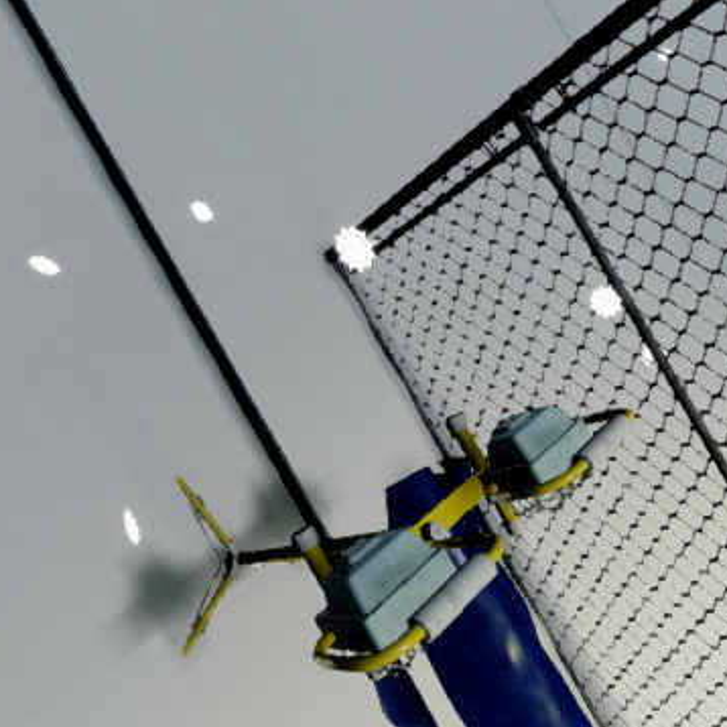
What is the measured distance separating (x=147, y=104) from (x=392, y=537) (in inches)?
115

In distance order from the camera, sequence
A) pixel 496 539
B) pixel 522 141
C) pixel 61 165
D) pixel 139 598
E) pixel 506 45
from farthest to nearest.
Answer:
pixel 506 45
pixel 61 165
pixel 522 141
pixel 139 598
pixel 496 539

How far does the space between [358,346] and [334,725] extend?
2001mm

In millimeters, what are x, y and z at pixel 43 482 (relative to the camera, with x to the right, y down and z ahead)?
(-1412, 526, 2674)

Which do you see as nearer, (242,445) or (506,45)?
(242,445)

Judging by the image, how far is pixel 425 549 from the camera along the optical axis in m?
1.64

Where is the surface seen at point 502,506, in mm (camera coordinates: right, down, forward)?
(453, 487, 2268)

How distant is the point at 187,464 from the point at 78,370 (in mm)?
698

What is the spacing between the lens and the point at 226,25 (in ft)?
13.2

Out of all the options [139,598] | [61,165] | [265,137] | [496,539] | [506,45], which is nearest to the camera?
[496,539]

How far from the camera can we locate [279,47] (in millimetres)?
4222

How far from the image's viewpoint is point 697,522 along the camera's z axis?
17.3ft

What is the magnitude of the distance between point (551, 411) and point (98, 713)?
2.16m

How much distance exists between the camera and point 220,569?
3029 mm

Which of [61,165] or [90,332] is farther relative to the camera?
[61,165]

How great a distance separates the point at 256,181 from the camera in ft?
12.3

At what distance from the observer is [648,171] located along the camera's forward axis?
662cm

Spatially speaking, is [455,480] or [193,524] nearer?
[193,524]

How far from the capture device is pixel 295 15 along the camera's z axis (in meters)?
4.43

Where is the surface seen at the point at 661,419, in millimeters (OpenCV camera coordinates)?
(2257, 448, 5436)

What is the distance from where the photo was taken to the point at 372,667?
133 centimetres

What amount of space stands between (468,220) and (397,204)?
150cm

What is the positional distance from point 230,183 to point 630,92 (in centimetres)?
572
